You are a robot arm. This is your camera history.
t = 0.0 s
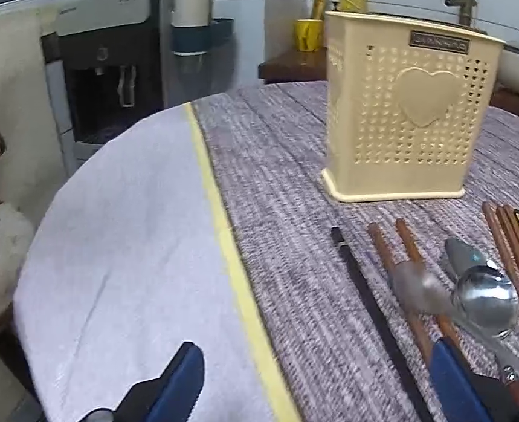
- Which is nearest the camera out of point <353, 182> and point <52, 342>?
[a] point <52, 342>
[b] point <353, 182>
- [a]
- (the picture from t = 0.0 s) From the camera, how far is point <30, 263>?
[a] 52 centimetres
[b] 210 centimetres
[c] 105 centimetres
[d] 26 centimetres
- [d]
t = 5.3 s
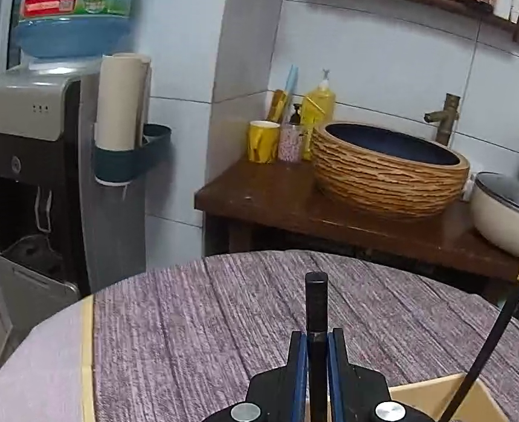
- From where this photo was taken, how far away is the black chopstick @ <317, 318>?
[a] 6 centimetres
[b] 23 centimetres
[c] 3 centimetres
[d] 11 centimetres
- [d]
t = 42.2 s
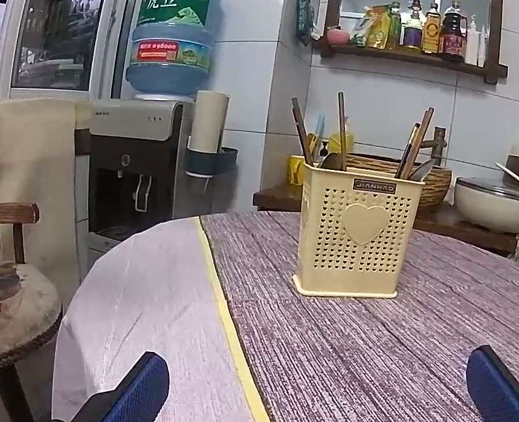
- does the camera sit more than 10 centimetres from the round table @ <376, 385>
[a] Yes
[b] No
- [a]
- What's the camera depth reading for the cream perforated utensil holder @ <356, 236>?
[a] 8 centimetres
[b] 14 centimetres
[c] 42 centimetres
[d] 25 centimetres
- [c]
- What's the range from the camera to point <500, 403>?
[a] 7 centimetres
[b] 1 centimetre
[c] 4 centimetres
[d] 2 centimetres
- [a]
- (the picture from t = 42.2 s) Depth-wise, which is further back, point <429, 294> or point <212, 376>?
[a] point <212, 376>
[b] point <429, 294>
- [b]
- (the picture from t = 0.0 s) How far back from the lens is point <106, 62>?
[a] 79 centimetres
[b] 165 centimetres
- [a]
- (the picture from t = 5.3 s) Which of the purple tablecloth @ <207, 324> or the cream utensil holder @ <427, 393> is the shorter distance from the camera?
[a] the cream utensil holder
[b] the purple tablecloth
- [a]
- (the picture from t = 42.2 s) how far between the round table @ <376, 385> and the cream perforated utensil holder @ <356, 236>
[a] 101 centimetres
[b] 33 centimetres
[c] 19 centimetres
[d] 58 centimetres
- [c]
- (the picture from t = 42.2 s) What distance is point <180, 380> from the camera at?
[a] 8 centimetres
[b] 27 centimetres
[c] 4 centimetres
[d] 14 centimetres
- [b]
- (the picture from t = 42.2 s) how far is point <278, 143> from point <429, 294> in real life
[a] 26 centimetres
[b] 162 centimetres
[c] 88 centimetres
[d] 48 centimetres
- [c]
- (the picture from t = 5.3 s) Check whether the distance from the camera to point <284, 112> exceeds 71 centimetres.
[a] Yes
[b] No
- [a]
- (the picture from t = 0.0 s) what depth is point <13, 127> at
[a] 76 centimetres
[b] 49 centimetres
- [a]
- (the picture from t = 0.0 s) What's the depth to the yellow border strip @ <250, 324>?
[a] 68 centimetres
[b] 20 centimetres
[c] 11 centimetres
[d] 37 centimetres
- [b]
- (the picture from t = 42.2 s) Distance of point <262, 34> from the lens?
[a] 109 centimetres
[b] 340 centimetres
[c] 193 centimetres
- [a]
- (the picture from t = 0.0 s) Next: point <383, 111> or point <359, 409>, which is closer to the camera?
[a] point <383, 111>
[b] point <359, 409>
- [b]
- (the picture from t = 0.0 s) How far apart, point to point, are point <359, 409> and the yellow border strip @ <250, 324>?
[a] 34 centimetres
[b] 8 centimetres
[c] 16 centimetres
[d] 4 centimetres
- [b]
